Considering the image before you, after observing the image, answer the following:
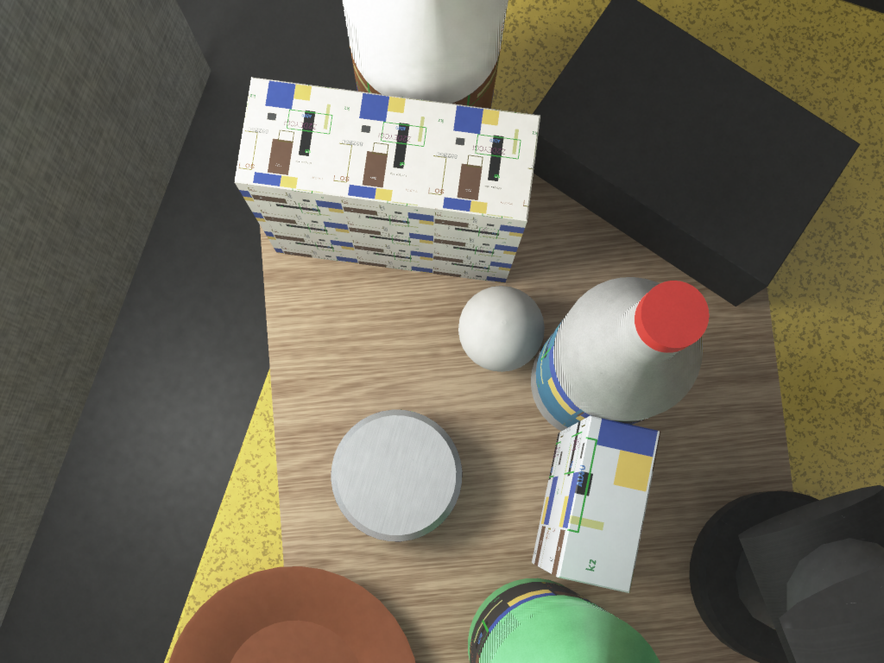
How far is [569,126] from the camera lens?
0.78 metres

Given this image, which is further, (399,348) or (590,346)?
(399,348)

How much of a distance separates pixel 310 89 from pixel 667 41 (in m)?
0.25

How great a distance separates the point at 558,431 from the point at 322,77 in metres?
0.91

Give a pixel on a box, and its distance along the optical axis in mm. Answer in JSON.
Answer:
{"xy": [596, 502], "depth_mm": 659}

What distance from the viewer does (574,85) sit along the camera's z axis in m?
0.78

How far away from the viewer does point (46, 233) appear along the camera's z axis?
1232 mm

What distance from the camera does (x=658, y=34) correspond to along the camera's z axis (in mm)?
785

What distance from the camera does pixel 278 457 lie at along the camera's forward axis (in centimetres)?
82.6

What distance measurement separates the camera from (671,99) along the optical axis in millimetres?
779

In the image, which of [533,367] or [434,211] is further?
[533,367]

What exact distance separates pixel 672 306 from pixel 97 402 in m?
1.15

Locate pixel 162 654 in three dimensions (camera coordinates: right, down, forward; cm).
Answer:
(-34.3, 39.7, 150.5)

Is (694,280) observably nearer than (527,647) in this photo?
No

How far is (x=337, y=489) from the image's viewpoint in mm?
789

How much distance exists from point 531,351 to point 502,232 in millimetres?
127

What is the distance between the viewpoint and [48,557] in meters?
1.52

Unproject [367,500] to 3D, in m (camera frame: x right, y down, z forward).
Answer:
(-0.048, 0.108, 0.788)
